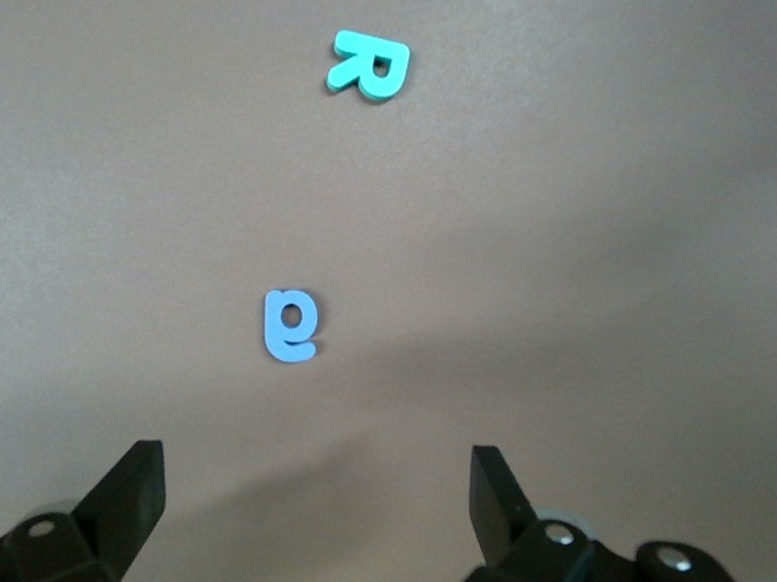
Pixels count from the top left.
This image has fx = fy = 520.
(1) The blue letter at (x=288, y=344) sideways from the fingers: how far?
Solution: Left: 1.8 centimeters
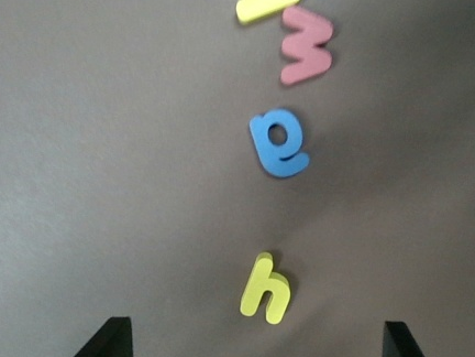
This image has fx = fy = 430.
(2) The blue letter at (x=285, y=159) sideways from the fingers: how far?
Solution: Right: 1.0 centimeters
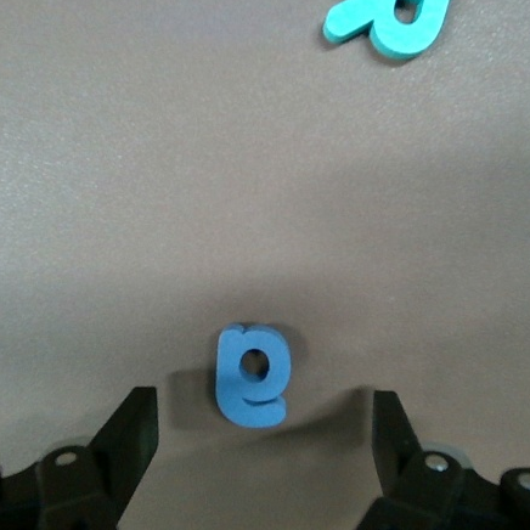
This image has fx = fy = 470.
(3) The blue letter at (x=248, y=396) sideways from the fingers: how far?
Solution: Left: 0.4 centimeters
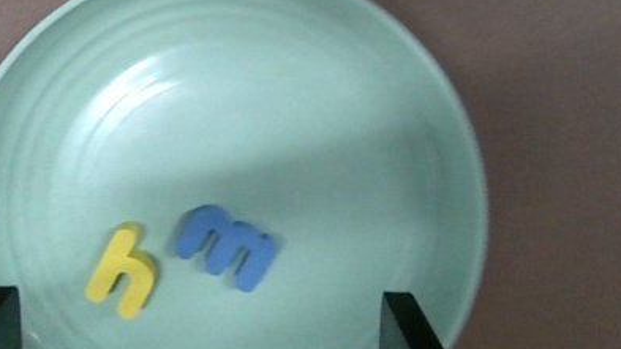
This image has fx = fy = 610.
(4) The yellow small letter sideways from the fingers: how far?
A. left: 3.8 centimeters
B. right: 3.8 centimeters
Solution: A. left: 3.8 centimeters
